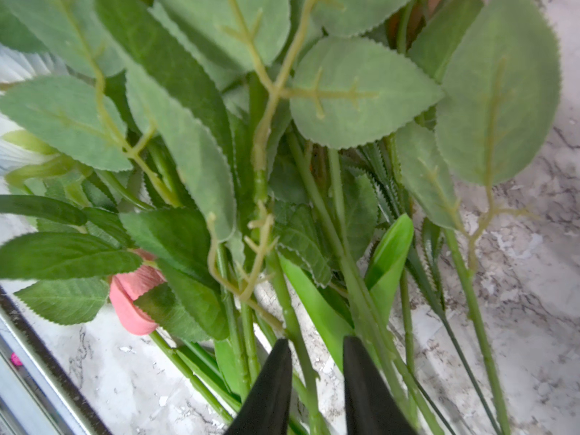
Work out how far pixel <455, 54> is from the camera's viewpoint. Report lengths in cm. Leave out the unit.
8.1
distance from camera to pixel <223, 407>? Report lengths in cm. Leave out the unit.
16.3
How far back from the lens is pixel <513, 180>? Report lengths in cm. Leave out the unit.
13.4
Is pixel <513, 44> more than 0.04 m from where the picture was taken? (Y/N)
Y.
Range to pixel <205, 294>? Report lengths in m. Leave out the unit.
0.109
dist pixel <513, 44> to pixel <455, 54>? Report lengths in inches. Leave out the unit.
0.7
